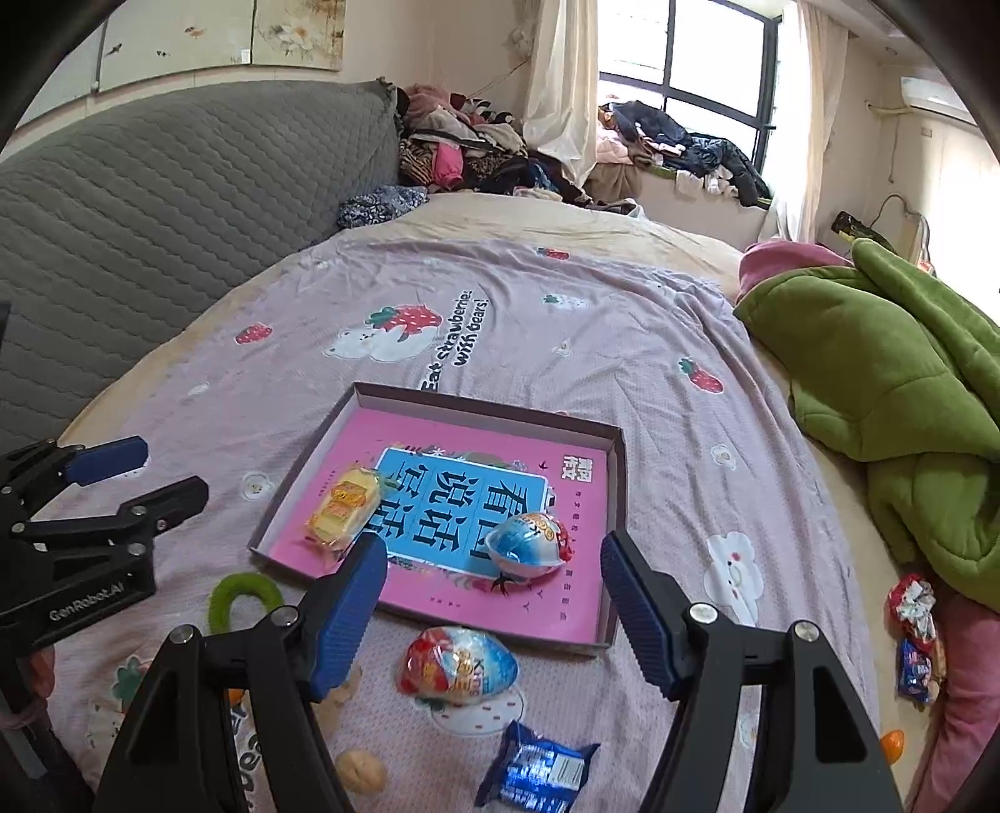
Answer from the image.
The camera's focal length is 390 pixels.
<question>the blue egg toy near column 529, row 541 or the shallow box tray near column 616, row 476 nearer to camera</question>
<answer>the blue egg toy</answer>
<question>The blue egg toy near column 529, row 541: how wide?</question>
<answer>6.0 centimeters</answer>
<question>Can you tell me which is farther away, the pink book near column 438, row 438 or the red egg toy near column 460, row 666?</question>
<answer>the pink book</answer>
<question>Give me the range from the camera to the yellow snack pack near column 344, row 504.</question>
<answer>30.7 centimeters</answer>
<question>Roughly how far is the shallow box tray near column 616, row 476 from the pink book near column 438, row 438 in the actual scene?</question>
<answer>18.5 centimeters</answer>
